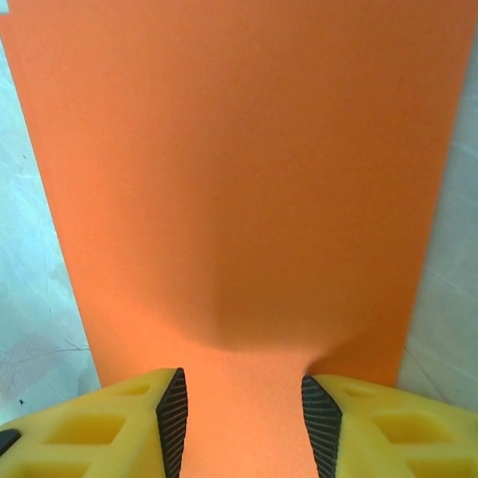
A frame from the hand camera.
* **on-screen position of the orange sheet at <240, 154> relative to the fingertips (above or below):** above
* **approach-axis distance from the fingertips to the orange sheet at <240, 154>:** 5 mm
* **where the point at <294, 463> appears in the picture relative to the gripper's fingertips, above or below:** below
